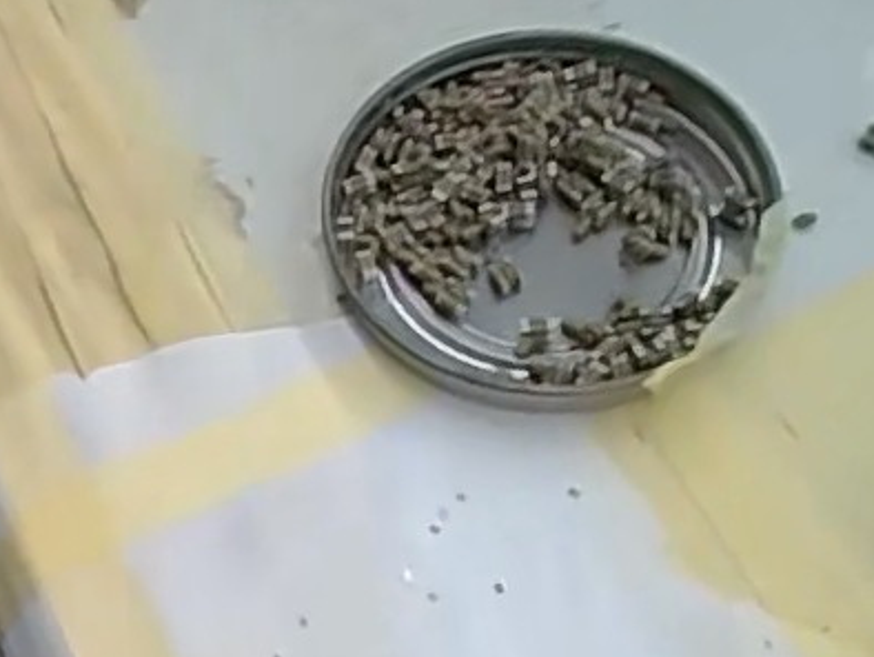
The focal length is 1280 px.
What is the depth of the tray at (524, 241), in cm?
23.7
